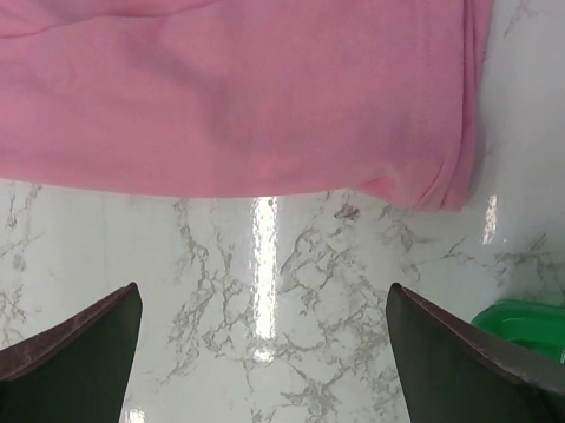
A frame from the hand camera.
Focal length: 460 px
1. Where along the depth axis is the spot at column 190, row 165, counting from the camera, in centimetres? Format: JSON
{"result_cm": 27.4}
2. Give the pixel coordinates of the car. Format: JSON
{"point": null}
3. At which pixel can you see a pink hem, and how far away, in centimetres? Format: JSON
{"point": [188, 68], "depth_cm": 26.6}
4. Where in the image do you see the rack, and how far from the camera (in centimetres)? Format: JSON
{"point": null, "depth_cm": null}
